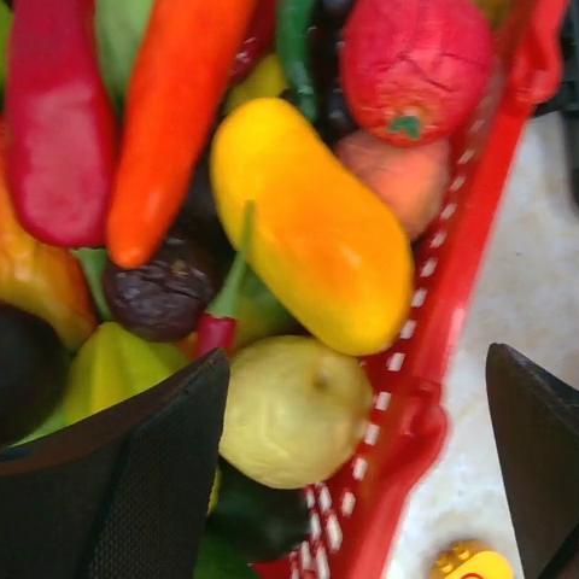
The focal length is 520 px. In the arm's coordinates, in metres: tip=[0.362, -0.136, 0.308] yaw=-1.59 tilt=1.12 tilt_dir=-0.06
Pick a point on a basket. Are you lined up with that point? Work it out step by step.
Basket: at (357, 501)
Going straight down, the gripper lands at: (346, 379)
Error right in the picture ≈ 0.004 m
Error up in the picture ≈ -0.048 m
Picture right, in the arm's axes = (cos(yaw), sin(yaw)) = (cos(-1.59), sin(-1.59)) = (-0.019, -1.000)
Picture up, in the arm's axes = (-sin(yaw), cos(yaw)) = (1.000, -0.019)
Move = error right × picture right + error up × picture up = 0.004 × (-0.019, -1.000) + (-0.048) × (1.000, -0.019) = (-0.048, -0.003) m
Target = tip + move = (0.362, -0.136) + (-0.048, -0.003) = (0.314, -0.139) m
Distance to move = √((-0.048)² + (-0.003)²) = 0.048 m
Lined up (within 0.02 m)? 0.048 ≥ 0.02, so no
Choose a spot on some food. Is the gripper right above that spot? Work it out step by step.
Food: at (300, 392)
Going straight down, the gripper lands at: (346, 379)
Error right in the picture ≈ -0.019 m
Error up in the picture ≈ -0.006 m
Picture right, in the arm's axes = (cos(yaw), sin(yaw)) = (cos(-1.59), sin(-1.59)) = (-0.019, -1.000)
Picture up, in the arm's axes = (-sin(yaw), cos(yaw)) = (1.000, -0.019)
Move = error right × picture right + error up × picture up = -0.019 × (-0.019, -1.000) + (-0.006) × (1.000, -0.019) = (-0.006, 0.019) m
Target = tip + move = (0.362, -0.136) + (-0.006, 0.019) = (0.356, -0.117) m
Distance to move = √((-0.006)² + 0.019²) = 0.01992 m
Lined up (within 0.02 m)? 0.01992 < 0.02, so yes
